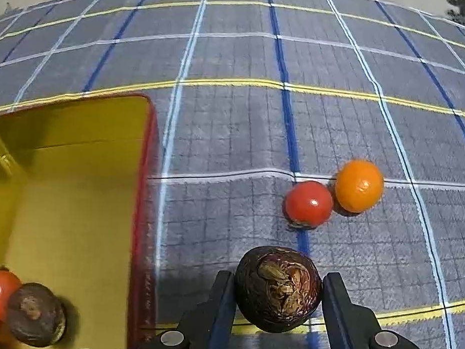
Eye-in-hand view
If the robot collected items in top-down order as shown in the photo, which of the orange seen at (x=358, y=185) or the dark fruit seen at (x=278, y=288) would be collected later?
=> The dark fruit.
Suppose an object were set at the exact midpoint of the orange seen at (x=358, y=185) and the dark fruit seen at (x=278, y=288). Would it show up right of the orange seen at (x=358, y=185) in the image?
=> No.
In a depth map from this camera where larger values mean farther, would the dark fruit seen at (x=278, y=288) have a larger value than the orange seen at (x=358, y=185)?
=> No.
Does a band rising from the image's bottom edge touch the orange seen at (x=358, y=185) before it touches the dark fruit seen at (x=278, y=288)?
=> No.
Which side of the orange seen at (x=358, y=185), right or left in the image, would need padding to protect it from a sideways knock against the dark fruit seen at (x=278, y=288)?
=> Left.
